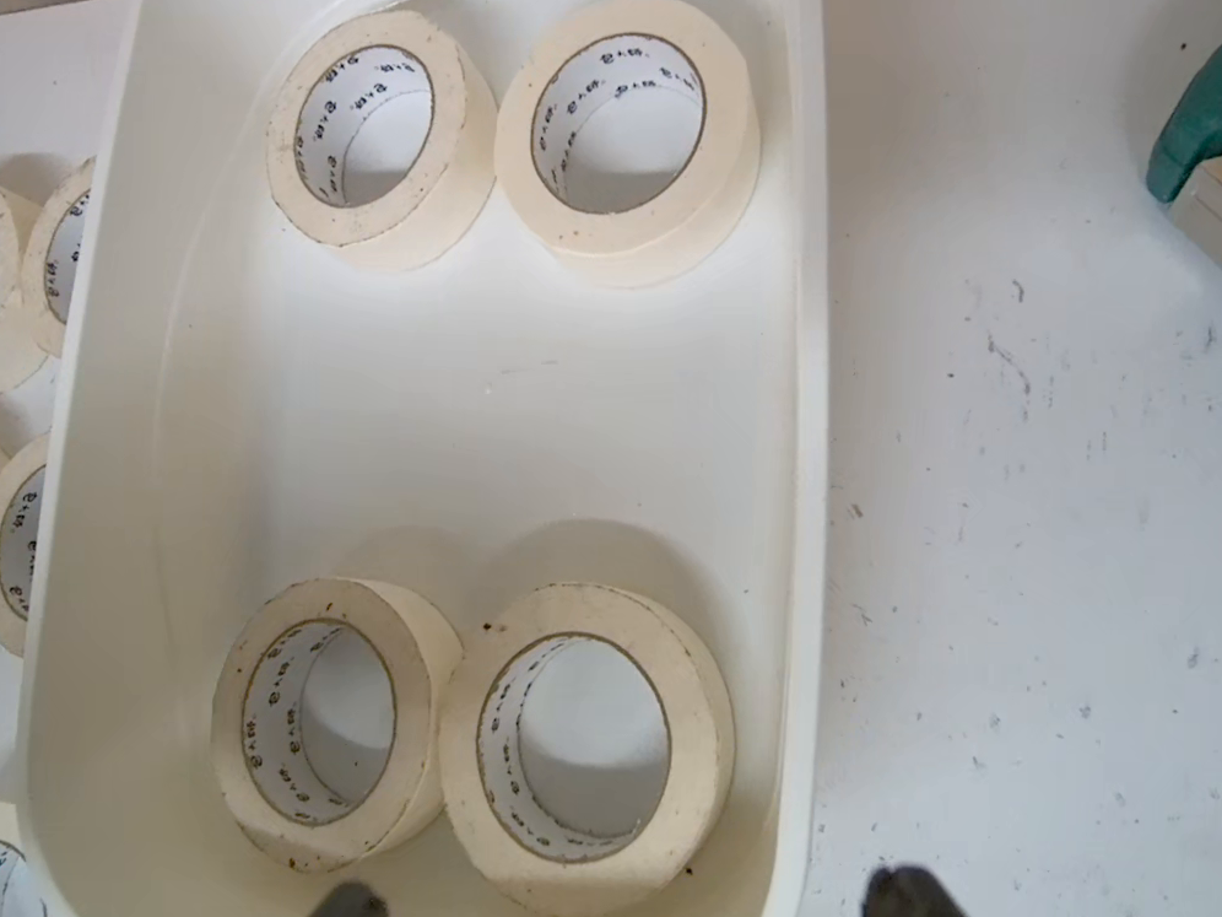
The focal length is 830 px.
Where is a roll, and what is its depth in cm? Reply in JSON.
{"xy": [387, 91], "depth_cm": 44.5}
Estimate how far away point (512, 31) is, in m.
0.43
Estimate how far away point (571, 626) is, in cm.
33.1
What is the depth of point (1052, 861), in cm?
30.0
